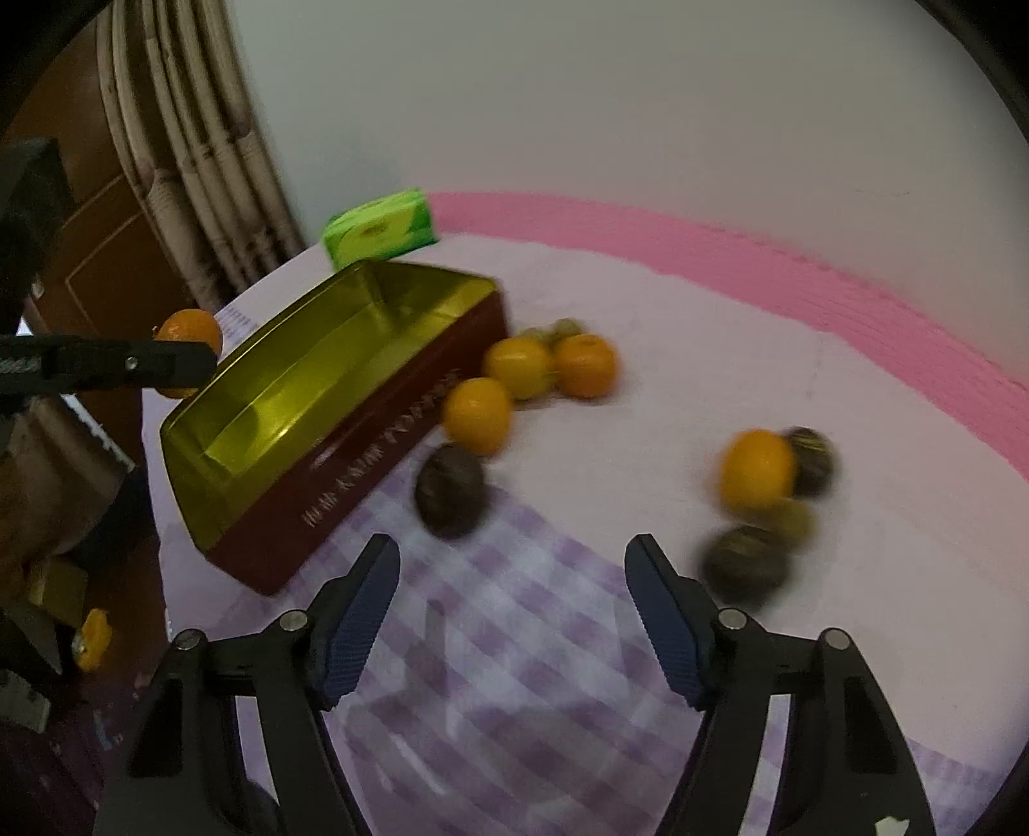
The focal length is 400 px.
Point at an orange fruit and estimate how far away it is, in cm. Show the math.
Location: (476, 410)
Opposite edges: (442, 416), (510, 416)
Size in the image = 510 - 442 = 68 px
Actual size ≈ 3.7 cm
Depth = focal length * actual size / size in the image = 400 * 3.7 / 68 = 21.8 cm
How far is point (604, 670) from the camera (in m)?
0.142
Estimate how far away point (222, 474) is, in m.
0.262
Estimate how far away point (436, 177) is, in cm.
62.3
